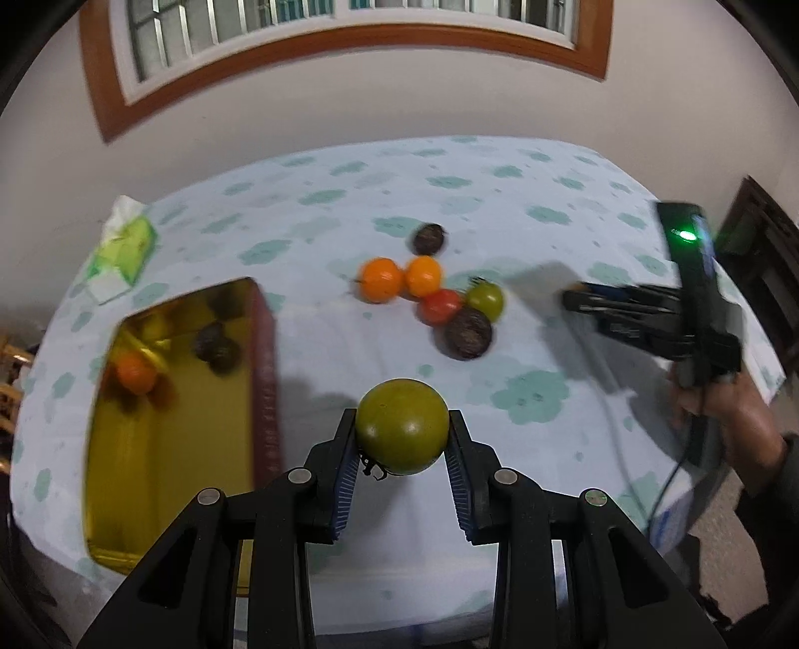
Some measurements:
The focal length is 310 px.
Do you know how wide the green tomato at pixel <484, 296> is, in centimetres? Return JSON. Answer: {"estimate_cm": 3.1}
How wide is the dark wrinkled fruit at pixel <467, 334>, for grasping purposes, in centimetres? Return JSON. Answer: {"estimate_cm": 3.8}
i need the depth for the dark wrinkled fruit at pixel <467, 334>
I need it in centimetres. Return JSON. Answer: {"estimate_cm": 22.4}
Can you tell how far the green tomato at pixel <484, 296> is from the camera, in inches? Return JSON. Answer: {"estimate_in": 9.4}
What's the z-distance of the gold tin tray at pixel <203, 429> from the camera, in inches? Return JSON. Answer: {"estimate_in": 8.1}
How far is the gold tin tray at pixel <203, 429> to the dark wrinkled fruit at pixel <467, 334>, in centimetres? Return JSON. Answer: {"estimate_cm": 22.5}
